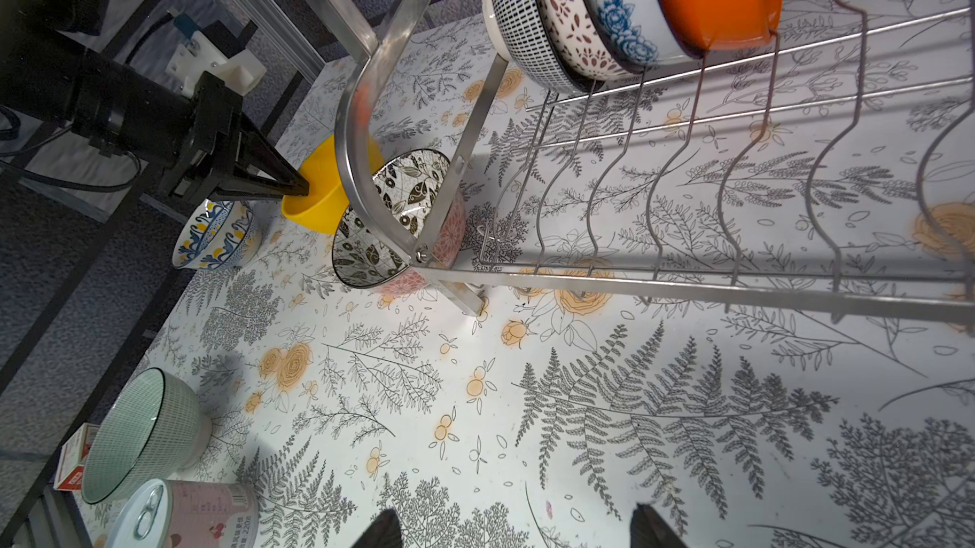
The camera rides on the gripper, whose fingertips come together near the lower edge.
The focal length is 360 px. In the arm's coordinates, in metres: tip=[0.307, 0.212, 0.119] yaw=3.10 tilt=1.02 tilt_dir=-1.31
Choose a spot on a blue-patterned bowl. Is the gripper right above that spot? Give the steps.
Blue-patterned bowl: at (640, 41)
Spot straight below the gripper: (607, 528)
Error right in the picture ≈ 0.061 m
Error up in the picture ≈ 0.210 m
Picture right, in the arm's axes = (cos(yaw), sin(yaw)) = (cos(3.10), sin(3.10)) = (-0.999, 0.042)
Picture up, in the arm's axes = (-sin(yaw), cos(yaw)) = (-0.042, -0.999)
Move = error right · picture right + error up · picture up = 0.061 · (-0.999, 0.042) + 0.210 · (-0.042, -0.999) = (-0.070, -0.207) m
New position = tip + move = (0.307, 0.212) + (-0.070, -0.207) = (0.237, 0.005) m
Length of the move = √((-0.070)² + (-0.207)²) = 0.219 m
Lined up (within 0.02 m)? 0.219 ≥ 0.02, so no
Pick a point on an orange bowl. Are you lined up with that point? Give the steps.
Orange bowl: at (715, 25)
Spot straight below the gripper: (607, 528)
Error right in the picture ≈ 0.095 m
Error up in the picture ≈ 0.203 m
Picture right, in the arm's axes = (cos(yaw), sin(yaw)) = (cos(3.10), sin(3.10)) = (-0.999, 0.042)
Picture up, in the arm's axes = (-sin(yaw), cos(yaw)) = (-0.042, -0.999)
Move = error right · picture right + error up · picture up = 0.095 · (-0.999, 0.042) + 0.203 · (-0.042, -0.999) = (-0.103, -0.199) m
New position = tip + move = (0.307, 0.212) + (-0.103, -0.199) = (0.204, 0.013) m
Length of the move = √((-0.103)² + (-0.199)²) = 0.224 m
Lined up (within 0.02 m)? 0.224 ≥ 0.02, so no
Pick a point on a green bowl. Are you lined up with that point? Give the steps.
Green bowl: at (156, 428)
Spot straight below the gripper: (607, 528)
Error right in the picture ≈ -0.361 m
Error up in the picture ≈ 0.066 m
Picture right, in the arm's axes = (cos(yaw), sin(yaw)) = (cos(3.10), sin(3.10)) = (-0.999, 0.042)
Picture up, in the arm's axes = (-sin(yaw), cos(yaw)) = (-0.042, -0.999)
Move = error right · picture right + error up · picture up = -0.361 · (-0.999, 0.042) + 0.066 · (-0.042, -0.999) = (0.358, -0.081) m
New position = tip + move = (0.307, 0.212) + (0.358, -0.081) = (0.665, 0.131) m
Length of the move = √(0.358² + (-0.081)²) = 0.367 m
Lined up (within 0.02 m)? 0.367 ≥ 0.02, so no
